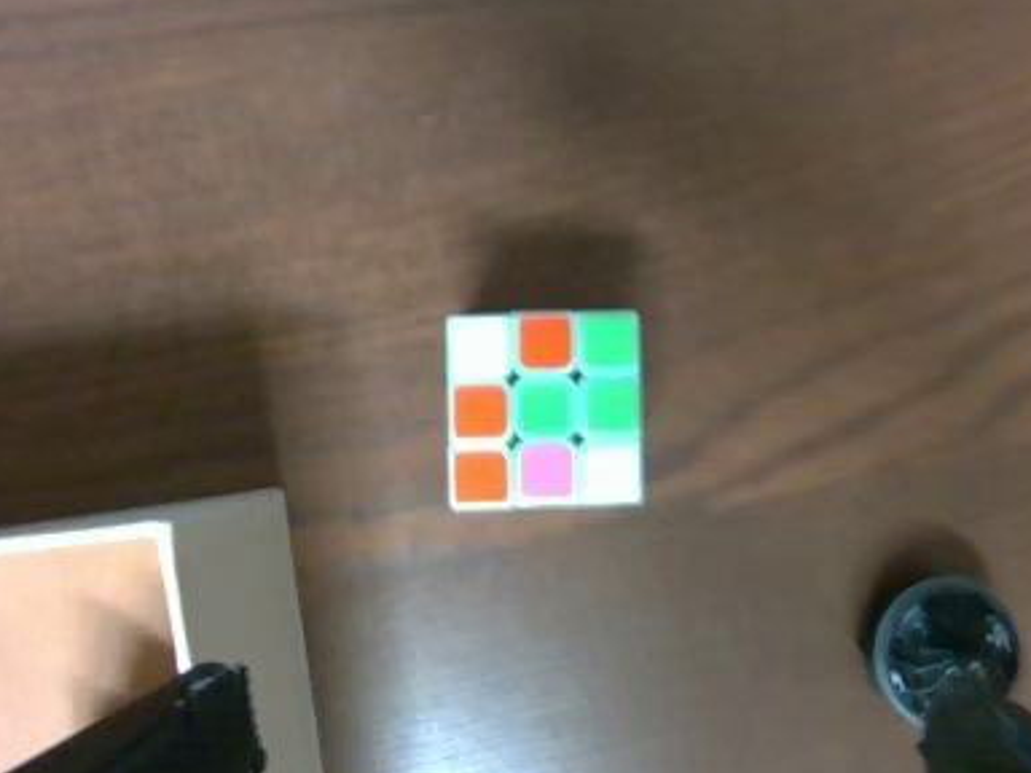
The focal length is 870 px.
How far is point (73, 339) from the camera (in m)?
0.30
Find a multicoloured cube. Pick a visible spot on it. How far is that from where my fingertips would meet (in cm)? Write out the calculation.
Where the fingertips would meet: pixel (577, 742), depth ≈ 9.5 cm
Multicoloured cube: pixel (543, 369), depth ≈ 25.1 cm
Forward = object depth − fingertip depth = 25.1 − 9.5 = 15.6 cm
Right of the fingertips ≈ -1.0 cm
Down from the fingertips ≈ -5.0 cm
Straight-line distance = √(forward² + right² + down²) = √(15.6² + (-1.0)² + (-5.0)²) = 16.4 cm
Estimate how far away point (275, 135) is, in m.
0.30
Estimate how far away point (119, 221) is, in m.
0.30
